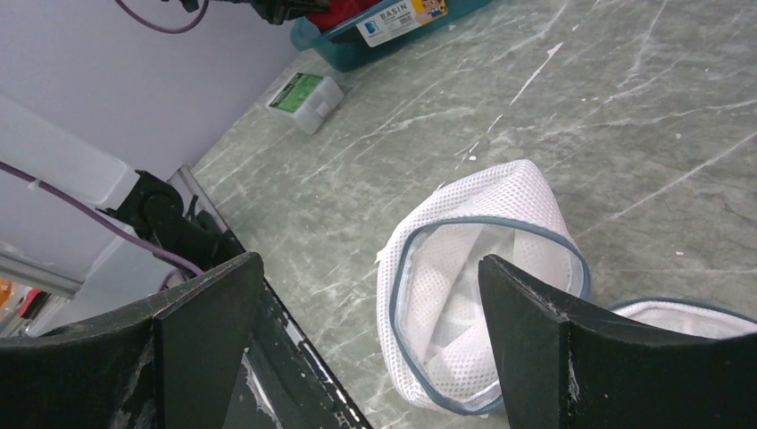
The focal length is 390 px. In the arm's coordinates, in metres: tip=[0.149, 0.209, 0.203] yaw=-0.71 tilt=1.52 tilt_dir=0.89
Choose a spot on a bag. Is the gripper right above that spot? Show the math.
Bag: pixel (490, 214)
Spot straight below the gripper: (508, 375)
Offset right in the image ≈ 0.027 m, ignoring height (the point only appears left of the landing spot because of the viewpoint)
Offset up in the image ≈ 0.085 m
Image right, in the arm's axes = (cos(yaw), sin(yaw)) = (cos(-0.71), sin(-0.71)) = (0.758, -0.652)
Image up, in the arm's axes = (-sin(yaw), cos(yaw)) = (0.652, 0.758)
Move = offset right * image right + offset up * image up = 0.027 * (0.758, -0.652) + 0.085 * (0.652, 0.758) = (0.076, 0.047) m
Target = tip + move = (0.149, 0.209) + (0.076, 0.047) = (0.225, 0.256) m
Distance to move = sqrt(0.076^2 + 0.047^2) = 0.089 m
Lined up (within 0.02 m)? 0.089 >= 0.02, so no
